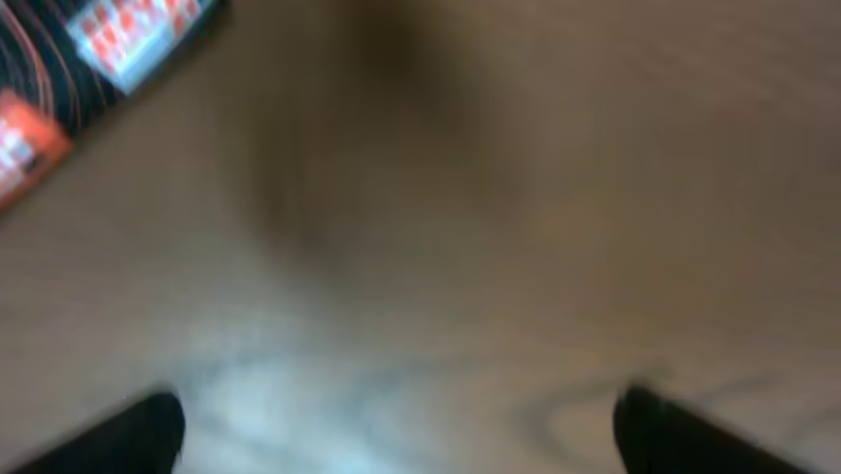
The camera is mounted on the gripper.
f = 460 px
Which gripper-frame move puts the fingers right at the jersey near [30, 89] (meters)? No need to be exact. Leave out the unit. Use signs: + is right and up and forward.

(-0.15, 0.05, 0.13)

